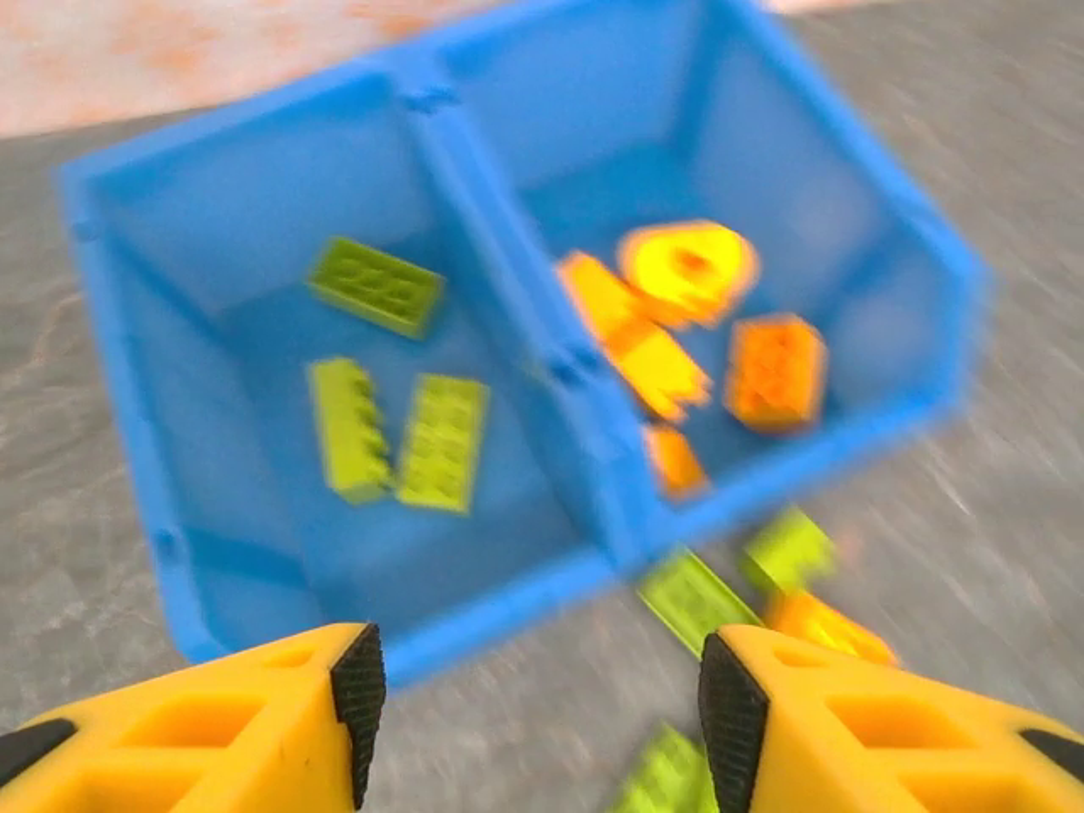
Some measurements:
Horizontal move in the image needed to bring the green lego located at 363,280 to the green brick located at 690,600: right.
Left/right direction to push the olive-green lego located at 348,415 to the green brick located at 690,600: right.
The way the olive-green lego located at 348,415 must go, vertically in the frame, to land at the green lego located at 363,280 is up.
